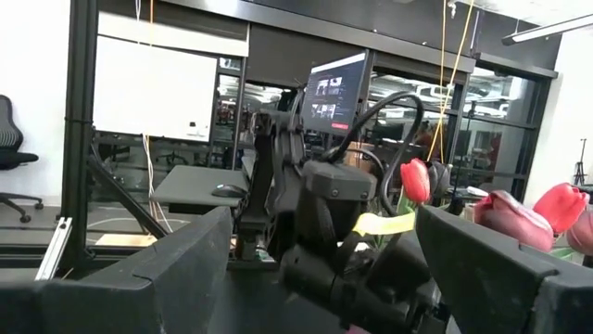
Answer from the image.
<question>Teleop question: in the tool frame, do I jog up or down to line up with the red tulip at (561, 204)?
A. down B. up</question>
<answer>A</answer>
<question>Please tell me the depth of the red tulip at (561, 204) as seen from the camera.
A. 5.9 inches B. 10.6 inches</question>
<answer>B</answer>
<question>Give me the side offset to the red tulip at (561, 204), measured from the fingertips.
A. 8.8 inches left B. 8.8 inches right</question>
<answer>B</answer>
